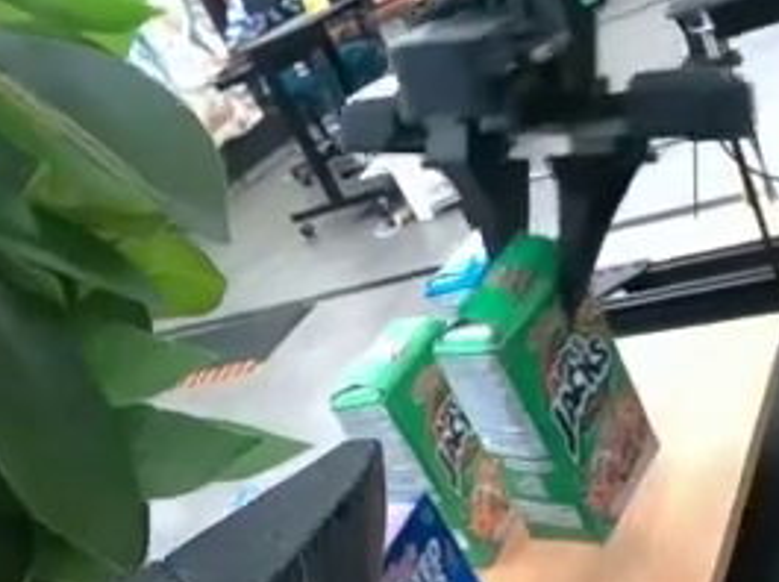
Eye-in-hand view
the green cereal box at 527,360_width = 7.8 centimetres
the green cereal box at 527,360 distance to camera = 42.3 centimetres
